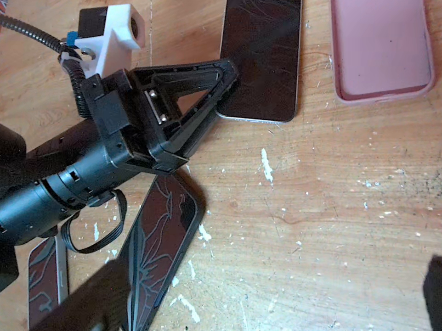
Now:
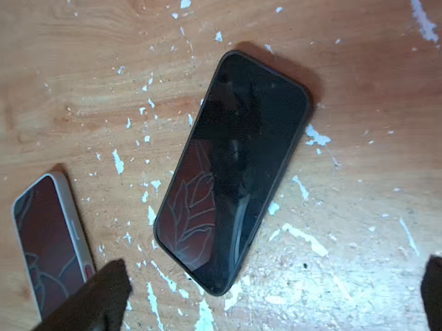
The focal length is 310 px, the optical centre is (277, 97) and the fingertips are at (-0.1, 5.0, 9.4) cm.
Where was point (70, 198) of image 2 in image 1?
[64, 254]
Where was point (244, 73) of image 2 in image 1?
[168, 183]
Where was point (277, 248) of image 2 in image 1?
[173, 311]
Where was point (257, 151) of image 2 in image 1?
[168, 238]
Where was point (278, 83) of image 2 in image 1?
[185, 193]
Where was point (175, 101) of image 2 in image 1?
[134, 194]
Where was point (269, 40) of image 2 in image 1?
[189, 162]
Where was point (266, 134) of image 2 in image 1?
[174, 227]
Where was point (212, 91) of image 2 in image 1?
[151, 191]
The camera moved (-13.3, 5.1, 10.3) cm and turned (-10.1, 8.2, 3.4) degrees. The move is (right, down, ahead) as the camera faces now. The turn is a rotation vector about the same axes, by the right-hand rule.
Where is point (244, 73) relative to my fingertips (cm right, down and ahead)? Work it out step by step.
Match in image 1: (168, 183)
Lens distortion: small
With the camera's turn undone = (168, 183) rotated by (10.1, -8.2, -3.4) degrees = (124, 137)
Parallax in x = 124 - 244 = -120 px
Pixels from centre = 124 - 277 = -153 px
Depth = (focal length * move right - pixels from centre * move ahead) / parallax = (310 * (-13.3) - (-153) * 10.3) / (-120) = (-4123 - (-1575.9)) / (-120) = -2547.1 / (-120) = 21.2 cm
Right of the camera = (x - centre x) * depth / focal length = (244 - 277) * 21.2 / 310 = -2.3 cm
Down from the camera = (y - centre y) * depth / focal length = (73 - 97) * 21.2 / 310 = -1.6 cm
From the fingertips = (right, down, depth) - fingertips = (-2.3, -1.6, 21.2) - (-0.1, 5.0, 9.4) = (-2.2, -6.6, 11.8) cm
Between the fingers? no
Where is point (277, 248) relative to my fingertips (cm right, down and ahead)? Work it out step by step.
Match in image 1: (173, 311)
Lens distortion: small
With the camera's turn undone = (173, 311) rotated by (10.1, -8.2, -3.4) degrees = (145, 254)
Parallax in x = 145 - 277 = -132 px
Pixels from centre = 145 - 277 = -132 px
Depth = (focal length * move right - pixels from centre * move ahead) / parallax = (310 * (-13.3) - (-132) * 10.3) / (-132) = (-4123 - (-1359.6)) / (-132) = -2763.4 / (-132) = 20.9 cm
Right of the camera ~ 0.0 cm
Down from the camera ~ 9.5 cm
From the fingertips = (right, down, depth) - fingertips = (0.0, 9.5, 20.9) - (-0.1, 5.0, 9.4) = (0.1, 4.5, 11.5) cm
Between the fingers? no
